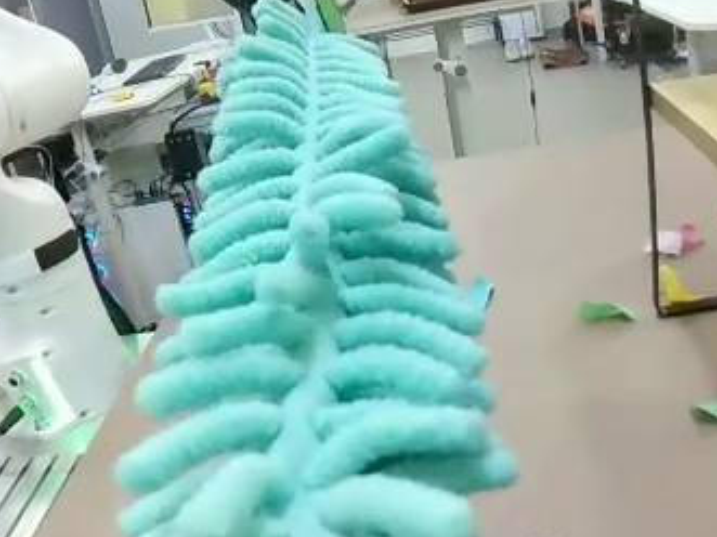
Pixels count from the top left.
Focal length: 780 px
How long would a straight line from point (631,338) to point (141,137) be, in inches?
84.9 inches

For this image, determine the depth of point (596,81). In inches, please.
176.3 inches

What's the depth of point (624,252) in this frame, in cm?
60.6 centimetres

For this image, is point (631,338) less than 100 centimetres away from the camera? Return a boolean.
True

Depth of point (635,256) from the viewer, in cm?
59.3 centimetres

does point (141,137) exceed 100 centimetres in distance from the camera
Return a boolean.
True

